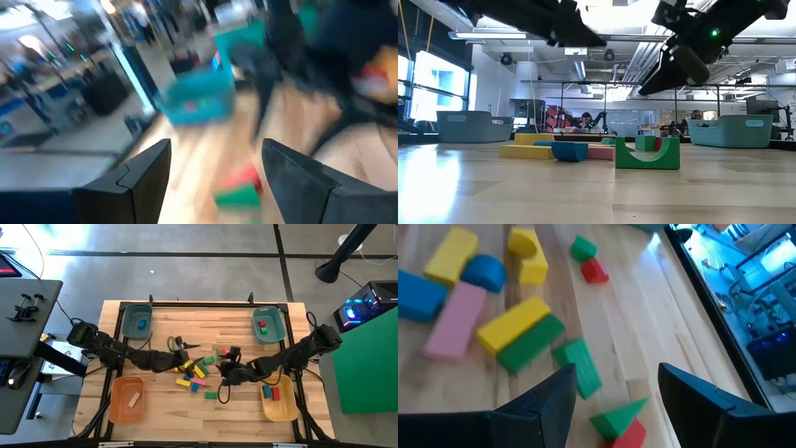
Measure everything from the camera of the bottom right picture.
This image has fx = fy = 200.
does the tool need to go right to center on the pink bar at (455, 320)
no
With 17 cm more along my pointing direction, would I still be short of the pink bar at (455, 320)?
no
